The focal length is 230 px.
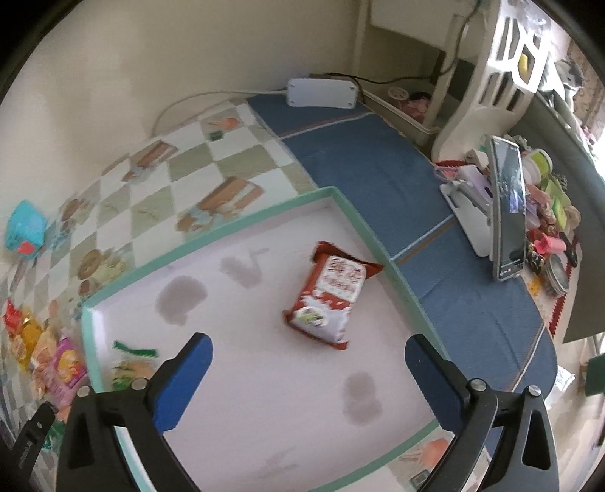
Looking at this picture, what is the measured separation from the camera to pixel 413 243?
228 millimetres

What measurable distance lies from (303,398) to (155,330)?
147mm

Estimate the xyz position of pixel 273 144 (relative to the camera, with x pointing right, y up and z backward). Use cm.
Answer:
(-4.4, 16.4, -28.1)

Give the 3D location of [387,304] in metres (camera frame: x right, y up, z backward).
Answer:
(0.071, -0.034, -0.196)

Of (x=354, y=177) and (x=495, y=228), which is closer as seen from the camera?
(x=495, y=228)

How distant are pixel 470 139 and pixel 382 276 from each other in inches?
12.61

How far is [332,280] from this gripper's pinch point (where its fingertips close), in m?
0.058

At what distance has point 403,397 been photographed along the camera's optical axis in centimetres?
16.3

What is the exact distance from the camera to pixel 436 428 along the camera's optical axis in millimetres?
149

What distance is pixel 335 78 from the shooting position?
0.361m

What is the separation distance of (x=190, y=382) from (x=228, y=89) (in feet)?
1.465

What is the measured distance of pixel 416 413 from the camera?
156 mm

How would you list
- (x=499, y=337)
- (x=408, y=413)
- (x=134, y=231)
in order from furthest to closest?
(x=134, y=231), (x=499, y=337), (x=408, y=413)

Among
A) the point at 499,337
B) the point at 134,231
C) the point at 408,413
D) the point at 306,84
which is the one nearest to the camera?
the point at 408,413

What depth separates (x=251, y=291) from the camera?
7.84 inches

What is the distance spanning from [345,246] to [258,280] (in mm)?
86

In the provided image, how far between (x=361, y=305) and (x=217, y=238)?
142 mm

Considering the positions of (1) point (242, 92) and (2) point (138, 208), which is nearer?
(2) point (138, 208)

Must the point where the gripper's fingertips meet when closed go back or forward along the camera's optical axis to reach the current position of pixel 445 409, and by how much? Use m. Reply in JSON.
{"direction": "back", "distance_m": 0.067}

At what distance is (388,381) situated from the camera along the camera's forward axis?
170mm

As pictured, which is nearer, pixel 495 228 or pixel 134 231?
pixel 495 228

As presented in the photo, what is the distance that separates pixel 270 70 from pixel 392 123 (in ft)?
0.834

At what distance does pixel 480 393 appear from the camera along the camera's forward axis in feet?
0.180

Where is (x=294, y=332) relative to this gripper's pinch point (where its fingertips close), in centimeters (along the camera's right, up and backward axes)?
(-1.1, -1.8, -5.6)

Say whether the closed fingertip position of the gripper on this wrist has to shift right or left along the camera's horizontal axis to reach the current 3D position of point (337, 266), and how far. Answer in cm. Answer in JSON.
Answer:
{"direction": "right", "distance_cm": 2.3}

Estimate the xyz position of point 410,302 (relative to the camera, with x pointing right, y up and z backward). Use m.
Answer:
(0.085, -0.030, -0.176)

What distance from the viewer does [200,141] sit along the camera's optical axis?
289mm
